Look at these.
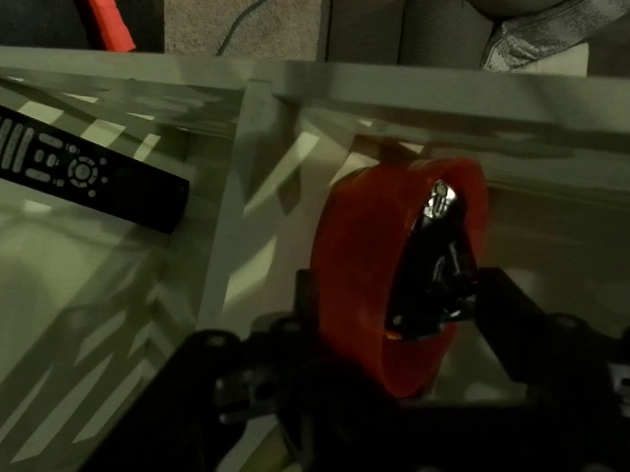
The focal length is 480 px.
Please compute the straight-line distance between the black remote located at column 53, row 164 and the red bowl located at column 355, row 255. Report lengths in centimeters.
Roughly 30.8cm.
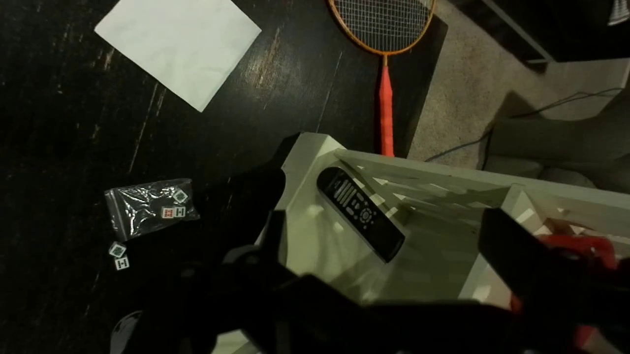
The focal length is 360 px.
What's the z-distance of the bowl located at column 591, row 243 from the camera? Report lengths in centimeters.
Depth: 33.7cm.
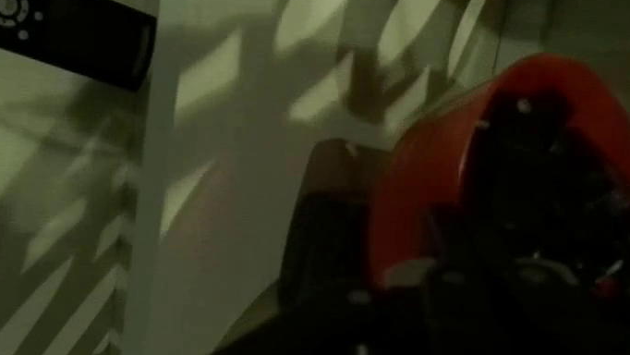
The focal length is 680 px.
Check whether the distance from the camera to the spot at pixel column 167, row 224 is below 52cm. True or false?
true
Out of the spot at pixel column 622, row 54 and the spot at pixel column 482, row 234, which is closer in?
The spot at pixel column 482, row 234 is closer.
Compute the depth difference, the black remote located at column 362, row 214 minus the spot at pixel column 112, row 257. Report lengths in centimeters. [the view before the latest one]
by 9.0cm
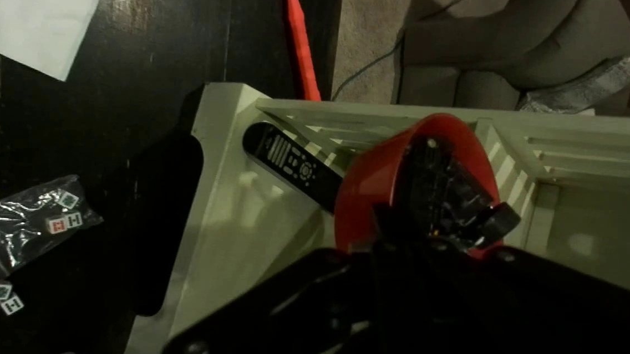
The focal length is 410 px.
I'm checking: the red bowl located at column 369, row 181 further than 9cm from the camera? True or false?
true
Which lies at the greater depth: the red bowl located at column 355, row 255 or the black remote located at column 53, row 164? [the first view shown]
Farther: the black remote
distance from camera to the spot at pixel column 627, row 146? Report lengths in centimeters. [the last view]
It's roughly 31.0cm from the lens.
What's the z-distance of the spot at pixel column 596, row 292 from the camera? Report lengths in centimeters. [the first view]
31.2cm or so.
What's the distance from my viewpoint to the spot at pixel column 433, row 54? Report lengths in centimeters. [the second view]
Depth: 80.3cm.
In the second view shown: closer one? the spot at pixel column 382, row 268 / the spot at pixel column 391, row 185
The spot at pixel column 391, row 185, by the look of it.
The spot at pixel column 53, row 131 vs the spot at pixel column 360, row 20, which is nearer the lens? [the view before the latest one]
It's the spot at pixel column 360, row 20.
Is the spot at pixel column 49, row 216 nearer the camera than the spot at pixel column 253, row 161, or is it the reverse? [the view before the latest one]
Closer: the spot at pixel column 253, row 161
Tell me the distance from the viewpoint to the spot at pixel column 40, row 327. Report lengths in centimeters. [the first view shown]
Maybe 44.7cm.
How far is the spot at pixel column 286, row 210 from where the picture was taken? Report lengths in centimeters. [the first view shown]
Maybe 19.7cm.
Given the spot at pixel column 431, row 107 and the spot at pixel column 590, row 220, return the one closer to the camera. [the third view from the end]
Looks like the spot at pixel column 590, row 220.
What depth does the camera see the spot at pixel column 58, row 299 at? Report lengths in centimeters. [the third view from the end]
It's 49.5cm away.
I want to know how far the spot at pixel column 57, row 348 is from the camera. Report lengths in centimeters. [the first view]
46.6cm, roughly.
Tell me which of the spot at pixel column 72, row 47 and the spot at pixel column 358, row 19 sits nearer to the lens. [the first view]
Going with the spot at pixel column 72, row 47.
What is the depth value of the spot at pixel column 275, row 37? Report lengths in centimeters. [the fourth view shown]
The camera is 66.8cm from the spot at pixel column 275, row 37.
